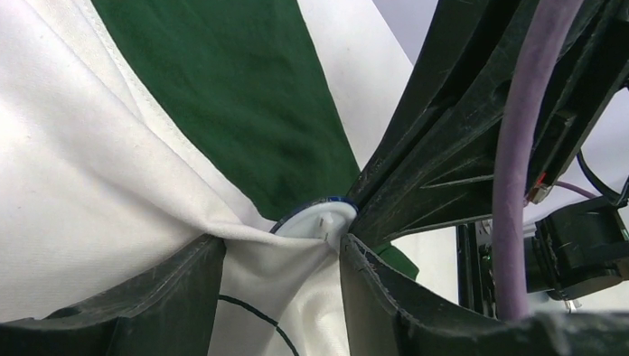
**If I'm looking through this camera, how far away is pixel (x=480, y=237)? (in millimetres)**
490 millimetres.

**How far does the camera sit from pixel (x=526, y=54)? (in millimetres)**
107 millimetres.

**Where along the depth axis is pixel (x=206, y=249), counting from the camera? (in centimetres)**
11.7 centimetres.

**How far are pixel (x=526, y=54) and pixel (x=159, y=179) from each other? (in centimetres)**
12.3 centimetres.

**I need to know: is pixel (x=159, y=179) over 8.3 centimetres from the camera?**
Yes.

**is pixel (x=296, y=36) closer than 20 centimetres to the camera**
No.

